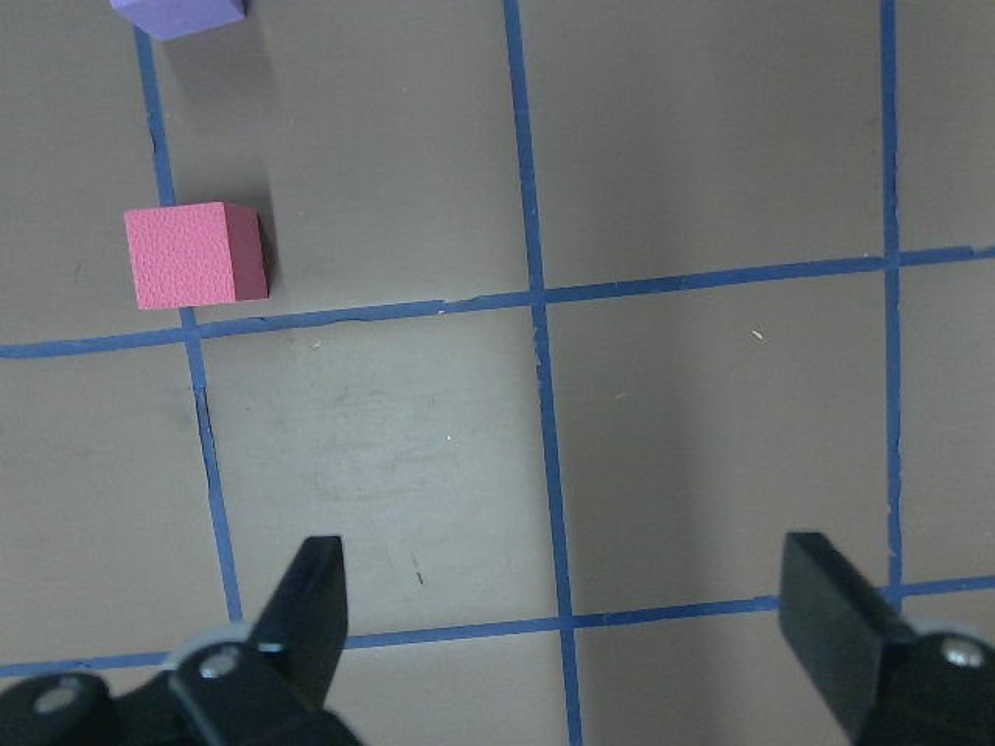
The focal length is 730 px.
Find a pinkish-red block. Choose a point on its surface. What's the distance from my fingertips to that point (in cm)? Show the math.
Where the fingertips would meet: pixel (562, 546), depth: about 15.9 cm
Pinkish-red block: pixel (195, 252), depth: about 43.2 cm
Forward = object depth - fingertip depth = 43.2 - 15.9 = 27.3 cm
Right of the fingertips: about -19.9 cm
Down from the fingertips: about -10.9 cm
Distance = sqrt(forward^2 + right^2 + down^2) = sqrt(27.3^2 + (-19.9)^2 + (-10.9)^2) = 35.5 cm
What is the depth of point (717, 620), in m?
0.531
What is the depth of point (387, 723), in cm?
54.5
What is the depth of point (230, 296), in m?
0.436
